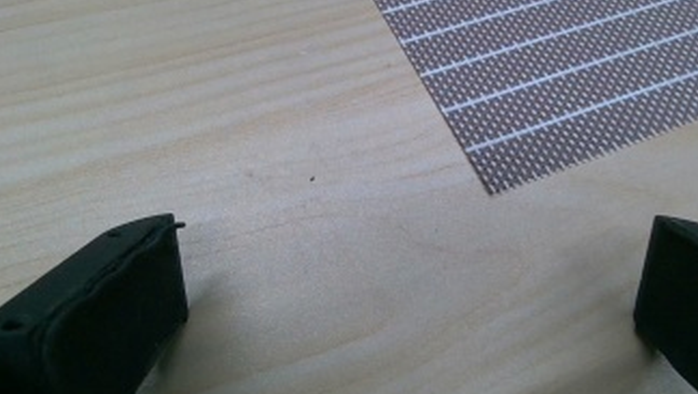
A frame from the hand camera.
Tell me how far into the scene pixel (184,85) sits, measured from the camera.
Depth: 12.6cm.
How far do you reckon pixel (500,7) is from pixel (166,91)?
Approximately 9.8cm.
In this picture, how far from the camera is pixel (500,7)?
Approximately 13.8cm.
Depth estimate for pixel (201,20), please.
13.8cm or so.
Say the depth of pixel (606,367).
8.9cm from the camera.
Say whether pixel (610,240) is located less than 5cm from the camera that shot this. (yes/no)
No
